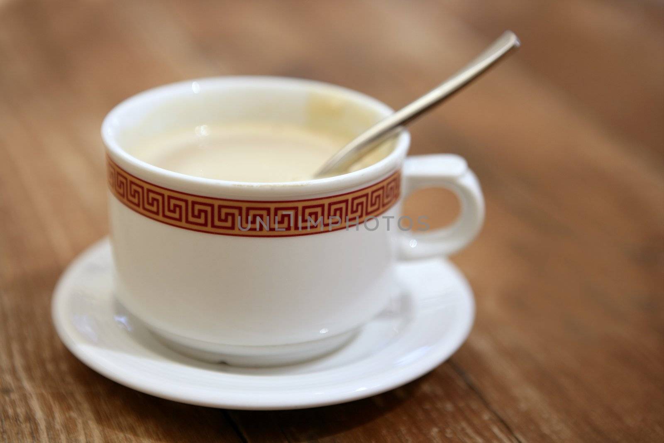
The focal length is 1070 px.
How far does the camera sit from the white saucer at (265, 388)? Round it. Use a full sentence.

The photo places the white saucer at (265, 388) at a depth of 31 cm.

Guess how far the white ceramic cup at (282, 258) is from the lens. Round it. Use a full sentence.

The distance between the camera and the white ceramic cup at (282, 258) comes out to 31 cm.

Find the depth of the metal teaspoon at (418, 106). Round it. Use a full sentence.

The distance from the camera to the metal teaspoon at (418, 106) is 34 cm.

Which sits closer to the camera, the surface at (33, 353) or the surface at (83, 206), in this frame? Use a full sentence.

For the surface at (33, 353) versus the surface at (83, 206), closer to the camera is the surface at (33, 353).

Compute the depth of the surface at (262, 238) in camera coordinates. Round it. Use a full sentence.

The estimated depth of the surface at (262, 238) from the camera is 30 cm.

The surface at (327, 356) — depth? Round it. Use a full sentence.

The distance from the camera to the surface at (327, 356) is 34 cm.

